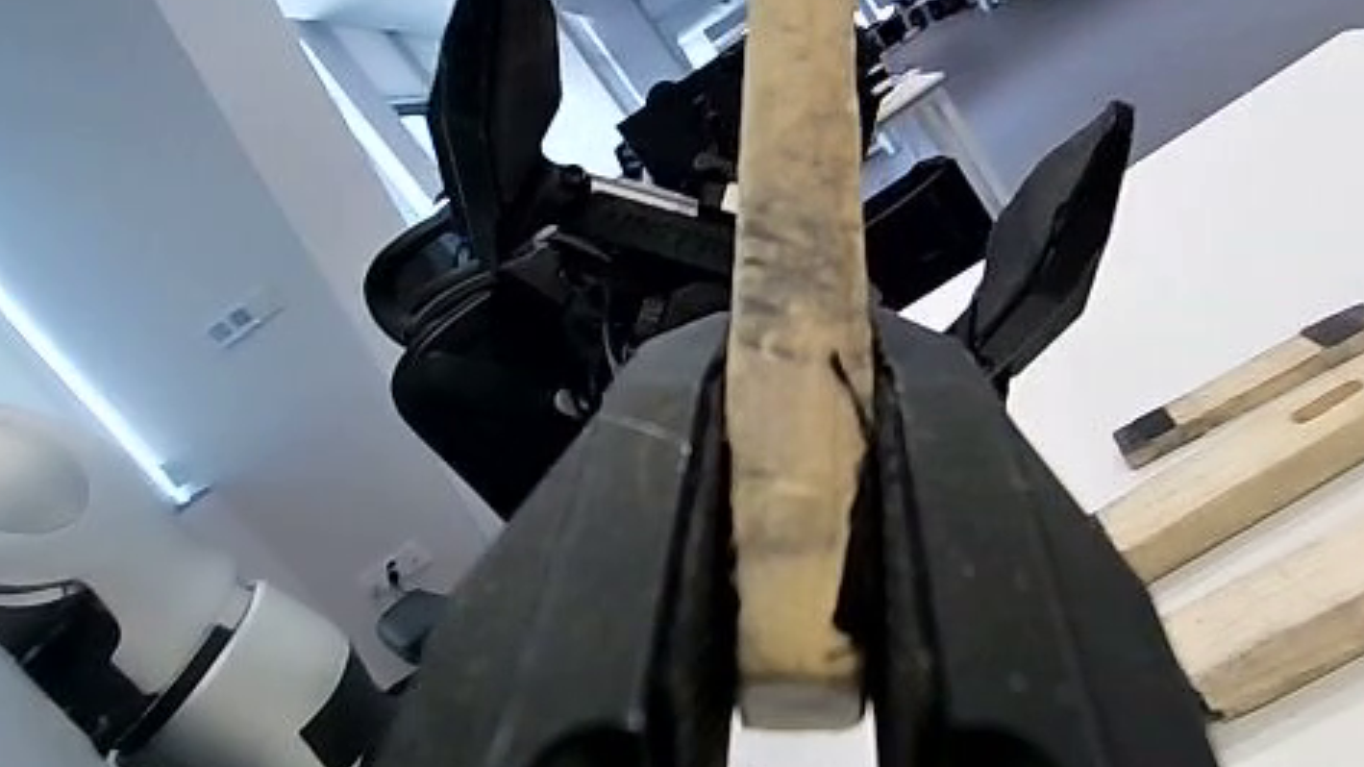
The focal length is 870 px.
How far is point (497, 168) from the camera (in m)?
0.20
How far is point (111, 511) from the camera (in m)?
0.29
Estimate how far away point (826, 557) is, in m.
0.07
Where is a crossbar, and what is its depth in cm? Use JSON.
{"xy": [800, 87], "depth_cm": 9.6}
